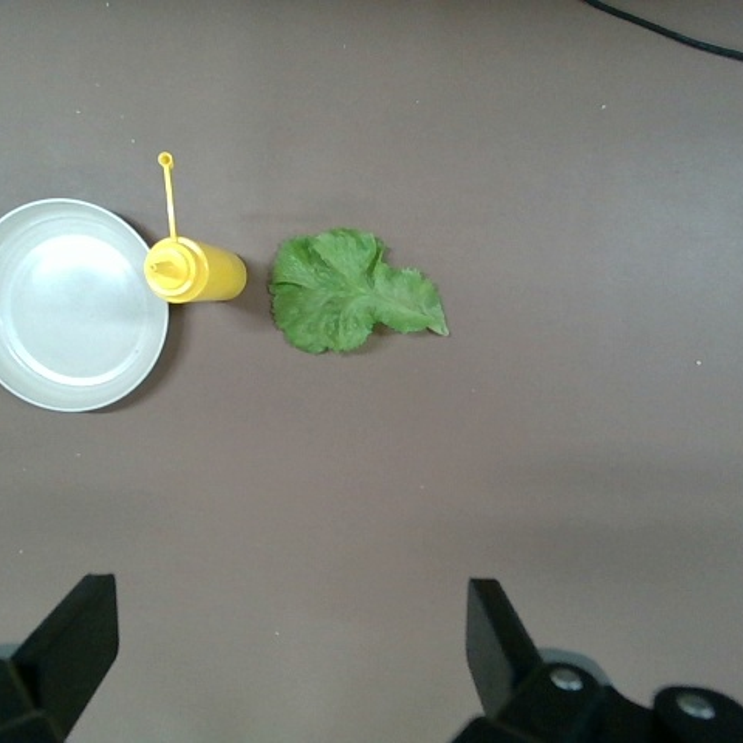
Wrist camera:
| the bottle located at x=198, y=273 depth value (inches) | 17.0 |
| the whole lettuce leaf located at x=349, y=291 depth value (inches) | 21.8 |
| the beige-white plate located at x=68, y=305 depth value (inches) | 22.7 |
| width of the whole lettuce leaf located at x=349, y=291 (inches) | 5.7 |
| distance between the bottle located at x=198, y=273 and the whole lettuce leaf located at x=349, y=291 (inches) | 6.5 |
